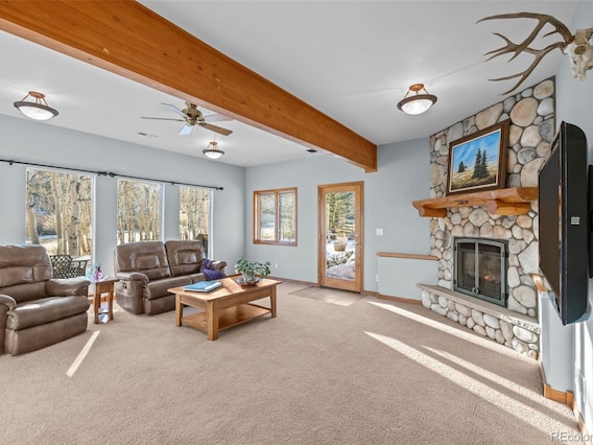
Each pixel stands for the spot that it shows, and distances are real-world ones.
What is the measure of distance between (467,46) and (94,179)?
209 inches

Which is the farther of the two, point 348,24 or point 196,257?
point 196,257

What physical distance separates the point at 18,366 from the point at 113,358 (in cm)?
80

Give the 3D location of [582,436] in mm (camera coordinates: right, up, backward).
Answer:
(1783, -1338, -2007)

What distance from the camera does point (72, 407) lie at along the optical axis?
7.00ft

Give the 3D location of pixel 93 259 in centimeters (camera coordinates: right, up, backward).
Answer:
(-332, -61, -489)

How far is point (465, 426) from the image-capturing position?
2.08 m

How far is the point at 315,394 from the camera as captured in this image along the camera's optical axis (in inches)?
94.1

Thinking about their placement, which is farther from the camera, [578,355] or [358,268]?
[358,268]

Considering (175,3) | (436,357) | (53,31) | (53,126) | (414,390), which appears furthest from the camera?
(53,126)

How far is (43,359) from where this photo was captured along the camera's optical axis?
282 centimetres

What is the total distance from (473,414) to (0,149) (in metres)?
5.93

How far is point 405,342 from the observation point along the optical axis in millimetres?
3456

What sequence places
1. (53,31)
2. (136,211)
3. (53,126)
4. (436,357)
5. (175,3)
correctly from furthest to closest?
(136,211)
(53,126)
(436,357)
(175,3)
(53,31)

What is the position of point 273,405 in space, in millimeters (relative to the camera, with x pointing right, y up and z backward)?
(-174, -1329, -2229)

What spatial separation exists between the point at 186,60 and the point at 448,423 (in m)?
3.17

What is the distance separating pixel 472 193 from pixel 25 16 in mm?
4054

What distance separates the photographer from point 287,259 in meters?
6.92

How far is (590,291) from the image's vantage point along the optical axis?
73.9 inches

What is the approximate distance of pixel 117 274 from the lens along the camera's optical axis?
14.5 feet

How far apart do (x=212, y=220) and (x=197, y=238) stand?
534mm

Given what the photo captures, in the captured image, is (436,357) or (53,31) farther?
(436,357)

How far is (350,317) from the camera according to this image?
434 centimetres
